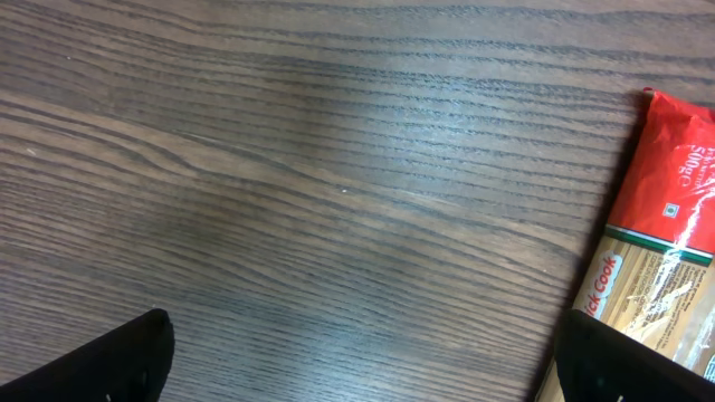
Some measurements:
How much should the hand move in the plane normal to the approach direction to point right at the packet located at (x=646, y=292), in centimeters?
Aligning the claw with the packet located at (x=646, y=292) in the end effector's frame takes 12.5 cm to the right and 3.1 cm down.

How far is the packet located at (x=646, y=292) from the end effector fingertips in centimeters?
The fingertips are 13.9 cm from the packet located at (x=646, y=292).

